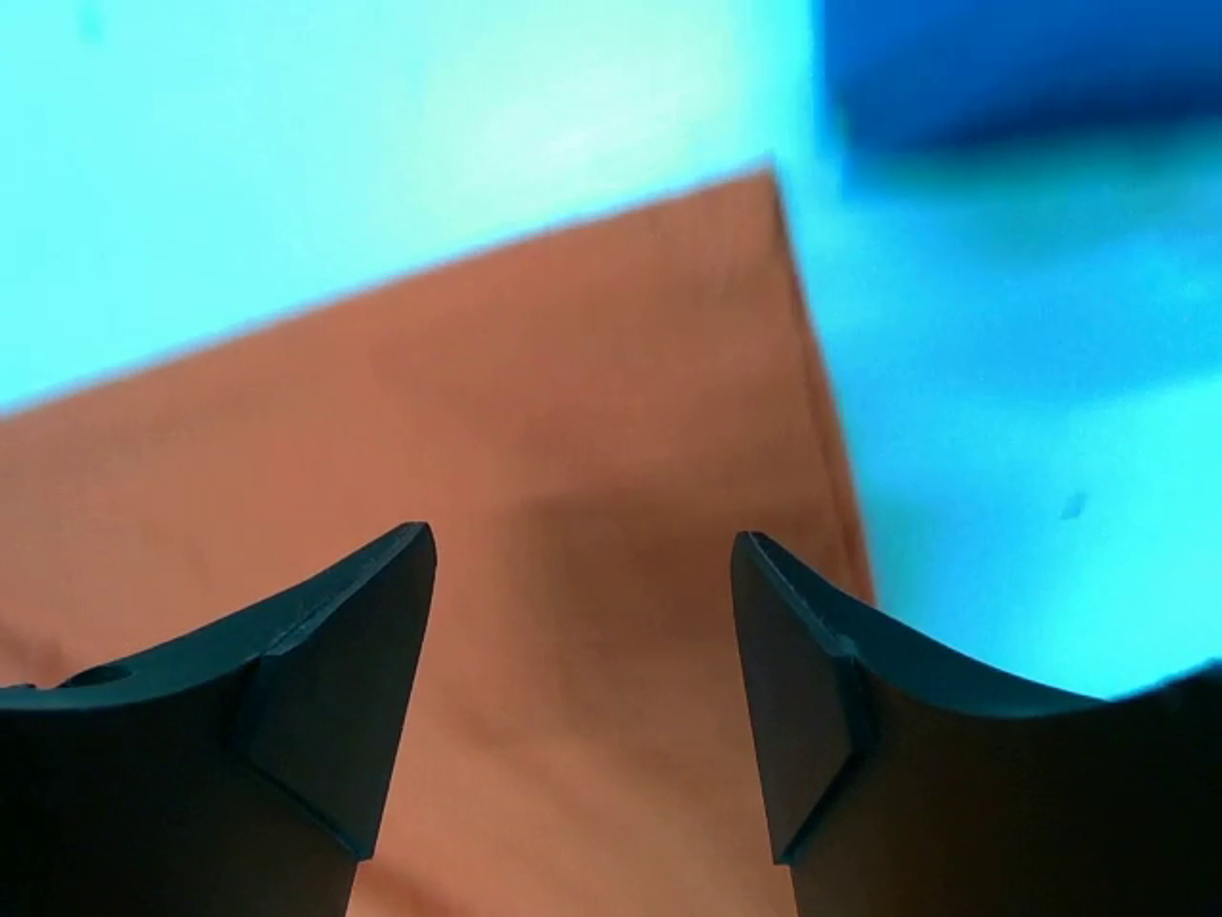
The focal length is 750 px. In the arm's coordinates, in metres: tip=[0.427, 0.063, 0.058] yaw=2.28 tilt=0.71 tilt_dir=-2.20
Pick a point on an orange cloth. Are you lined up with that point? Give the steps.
Orange cloth: pixel (596, 400)
Spot straight below the gripper: (620, 500)
Error right in the image ≈ -0.006 m
Error up in the image ≈ 0.025 m
Image right, in the arm's axes = (cos(yaw), sin(yaw)) = (cos(2.28), sin(2.28)) = (-0.651, 0.759)
Image up, in the arm's axes = (-sin(yaw), cos(yaw)) = (-0.759, -0.651)
Move = error right * image right + error up * image up = -0.006 * (-0.651, 0.759) + 0.025 * (-0.759, -0.651) = (-0.015, -0.021) m
New position = tip + move = (0.427, 0.063) + (-0.015, -0.021) = (0.412, 0.042) m
Length of the move = sqrt((-0.015)^2 + (-0.021)^2) = 0.026 m
Lined up (within 0.02 m)? 0.026 >= 0.02, so no
